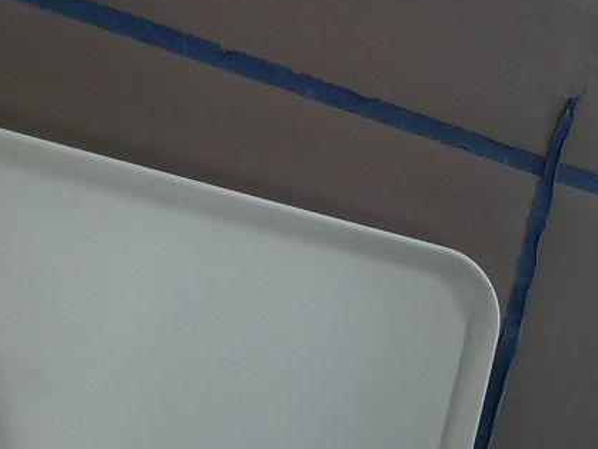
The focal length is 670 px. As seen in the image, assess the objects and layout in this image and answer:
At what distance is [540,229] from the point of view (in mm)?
319

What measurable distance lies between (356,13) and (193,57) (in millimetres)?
77

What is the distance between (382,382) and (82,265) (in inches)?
5.48

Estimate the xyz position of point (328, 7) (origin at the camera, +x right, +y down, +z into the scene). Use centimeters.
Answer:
(1.3, -9.8, 30.1)

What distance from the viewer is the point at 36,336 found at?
0.278 metres

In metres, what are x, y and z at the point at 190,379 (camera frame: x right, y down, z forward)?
(-0.045, 0.066, 0.288)

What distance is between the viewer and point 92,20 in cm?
28.3

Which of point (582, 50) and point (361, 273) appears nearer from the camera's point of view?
point (361, 273)

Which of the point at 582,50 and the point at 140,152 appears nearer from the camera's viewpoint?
the point at 140,152

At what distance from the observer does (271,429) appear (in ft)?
0.964

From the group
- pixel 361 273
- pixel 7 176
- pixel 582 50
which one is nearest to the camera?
pixel 7 176

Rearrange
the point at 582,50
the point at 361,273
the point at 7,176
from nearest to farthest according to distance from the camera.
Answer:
the point at 7,176, the point at 361,273, the point at 582,50

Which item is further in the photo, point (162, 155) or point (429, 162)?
point (429, 162)

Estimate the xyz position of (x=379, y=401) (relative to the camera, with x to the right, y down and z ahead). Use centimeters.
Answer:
(3.7, 8.0, 30.2)

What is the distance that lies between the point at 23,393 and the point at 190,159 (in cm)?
11.5

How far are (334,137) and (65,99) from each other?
0.113 metres

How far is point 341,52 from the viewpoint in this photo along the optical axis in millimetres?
301

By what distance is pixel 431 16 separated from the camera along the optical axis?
30.9cm

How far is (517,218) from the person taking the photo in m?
0.317

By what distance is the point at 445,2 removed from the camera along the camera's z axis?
0.310 metres

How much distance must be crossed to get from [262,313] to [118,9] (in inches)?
5.61

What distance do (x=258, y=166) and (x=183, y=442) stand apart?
0.121 meters

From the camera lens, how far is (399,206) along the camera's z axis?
30.6cm
